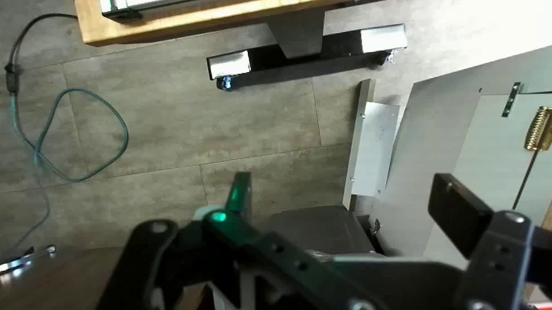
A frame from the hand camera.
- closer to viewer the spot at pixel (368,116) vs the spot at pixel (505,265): The spot at pixel (505,265)
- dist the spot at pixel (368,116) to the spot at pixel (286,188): 39.4 cm
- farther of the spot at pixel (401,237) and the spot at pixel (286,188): The spot at pixel (286,188)
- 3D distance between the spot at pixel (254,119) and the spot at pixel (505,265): 111.3 cm
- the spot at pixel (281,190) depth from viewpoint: 121.1 cm
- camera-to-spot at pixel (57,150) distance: 129.2 cm
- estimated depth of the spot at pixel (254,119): 117.9 cm
